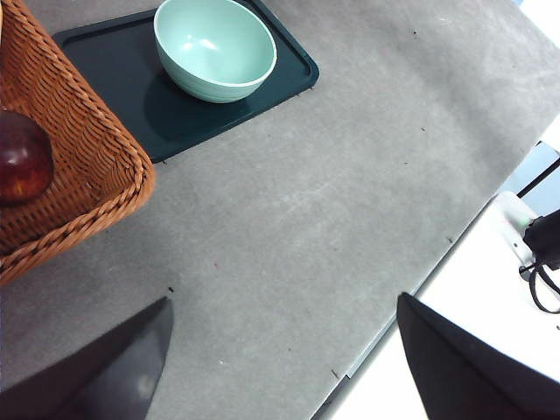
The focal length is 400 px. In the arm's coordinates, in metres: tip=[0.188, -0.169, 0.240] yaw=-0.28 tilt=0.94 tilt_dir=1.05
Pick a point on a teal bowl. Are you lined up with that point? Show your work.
Teal bowl: at (216, 48)
Going straight down, the gripper lands at: (198, 394)
Gap right in the image ≈ -0.024 m (measured parallel to the ground, though from here the point appears right of the landing spot)
Gap up in the image ≈ 0.352 m
Image right, in the arm's axes = (cos(yaw), sin(yaw)) = (cos(-0.28), sin(-0.28)) = (0.961, -0.276)
Image up, in the arm's axes = (-sin(yaw), cos(yaw)) = (0.276, 0.961)
Move = gap right × image right + gap up × image up = -0.024 × (0.961, -0.276) + 0.352 × (0.276, 0.961) = (0.074, 0.345) m
Target = tip + move = (0.188, -0.169) + (0.074, 0.345) = (0.262, 0.176) m
Distance to move = √(0.074² + 0.345²) = 0.353 m
Lined up (within 0.02 m)? 0.353 ≥ 0.02, so no
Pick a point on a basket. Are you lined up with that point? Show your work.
Basket: at (103, 172)
Going straight down, the gripper lands at: (198, 394)
Gap right in the image ≈ -0.098 m
Gap up in the image ≈ 0.153 m
Image right, in the arm's axes = (cos(yaw), sin(yaw)) = (cos(-0.28), sin(-0.28)) = (0.961, -0.276)
Image up, in the arm's axes = (-sin(yaw), cos(yaw)) = (0.276, 0.961)
Move = gap right × image right + gap up × image up = -0.098 × (0.961, -0.276) + 0.153 × (0.276, 0.961) = (-0.052, 0.174) m
Target = tip + move = (0.188, -0.169) + (-0.052, 0.174) = (0.136, 0.005) m
Distance to move = √((-0.052)² + 0.174²) = 0.182 m
Lined up (within 0.02 m)? 0.182 ≥ 0.02, so no
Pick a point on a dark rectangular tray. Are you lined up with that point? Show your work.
Dark rectangular tray: at (114, 52)
Going straight down, the gripper lands at: (198, 394)
Gap right in the image ≈ -0.124 m
Gap up in the image ≈ 0.310 m
Image right, in the arm's axes = (cos(yaw), sin(yaw)) = (cos(-0.28), sin(-0.28)) = (0.961, -0.276)
Image up, in the arm's axes = (-sin(yaw), cos(yaw)) = (0.276, 0.961)
Move = gap right × image right + gap up × image up = -0.124 × (0.961, -0.276) + 0.310 × (0.276, 0.961) = (-0.034, 0.332) m
Target = tip + move = (0.188, -0.169) + (-0.034, 0.332) = (0.154, 0.163) m
Distance to move = √((-0.034)² + 0.332²) = 0.334 m
Lined up (within 0.02 m)? 0.334 ≥ 0.02, so no
